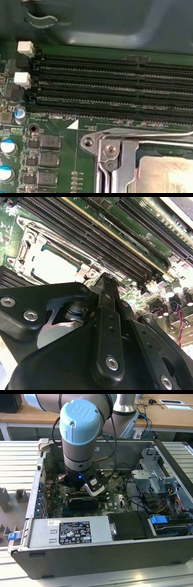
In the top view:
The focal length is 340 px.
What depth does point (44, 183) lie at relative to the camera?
182mm

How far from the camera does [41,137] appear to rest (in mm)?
191

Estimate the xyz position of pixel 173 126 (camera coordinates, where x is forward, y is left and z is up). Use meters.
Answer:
(0.204, -0.045, -0.018)

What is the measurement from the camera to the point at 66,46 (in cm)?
21.8

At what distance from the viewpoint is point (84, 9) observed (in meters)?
0.194

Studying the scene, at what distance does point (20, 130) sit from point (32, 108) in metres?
0.014

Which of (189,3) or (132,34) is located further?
(132,34)

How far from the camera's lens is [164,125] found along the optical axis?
20.4cm

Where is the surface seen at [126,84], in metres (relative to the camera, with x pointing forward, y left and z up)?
(0.210, -0.018, 0.007)

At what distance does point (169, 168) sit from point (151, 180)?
0.040ft

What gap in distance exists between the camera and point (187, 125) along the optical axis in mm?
206

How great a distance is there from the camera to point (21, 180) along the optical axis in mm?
184

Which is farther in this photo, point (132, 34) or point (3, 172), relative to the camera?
point (132, 34)

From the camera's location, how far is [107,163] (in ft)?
0.621

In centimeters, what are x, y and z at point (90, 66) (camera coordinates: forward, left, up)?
(21.2, 0.4, 1.9)

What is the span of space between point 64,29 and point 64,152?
0.075 m

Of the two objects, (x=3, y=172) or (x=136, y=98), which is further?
(x=136, y=98)

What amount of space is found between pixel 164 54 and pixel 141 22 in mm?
31

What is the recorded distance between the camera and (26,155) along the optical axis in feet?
0.621

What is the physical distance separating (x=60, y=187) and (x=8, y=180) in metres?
0.028

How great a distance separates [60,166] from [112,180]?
0.097 feet
